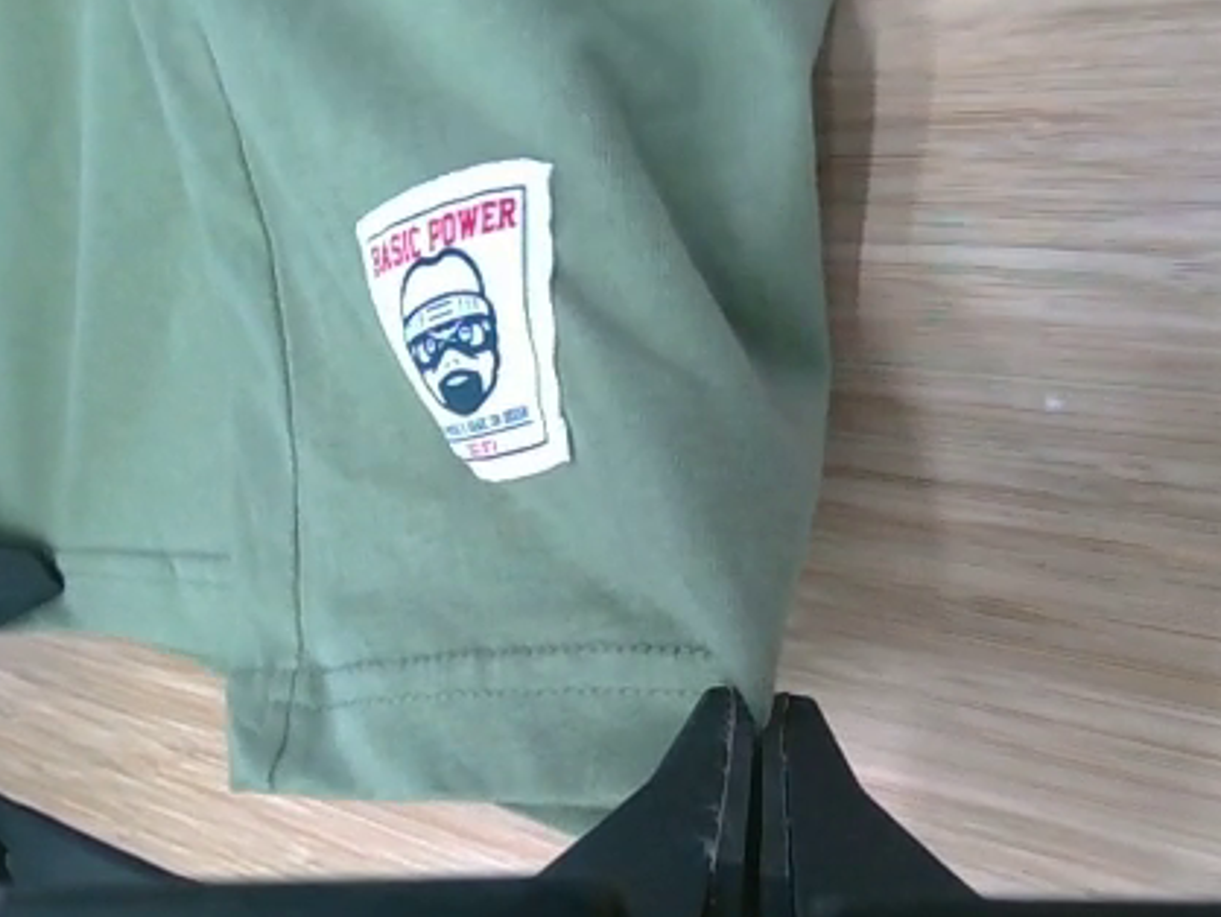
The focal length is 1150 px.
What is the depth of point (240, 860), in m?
0.288
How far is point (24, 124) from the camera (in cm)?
24.8
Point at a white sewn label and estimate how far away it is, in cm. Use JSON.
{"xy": [457, 249], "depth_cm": 18.3}
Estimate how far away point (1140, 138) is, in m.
0.144
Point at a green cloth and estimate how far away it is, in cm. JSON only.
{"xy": [197, 74], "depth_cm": 21.9}
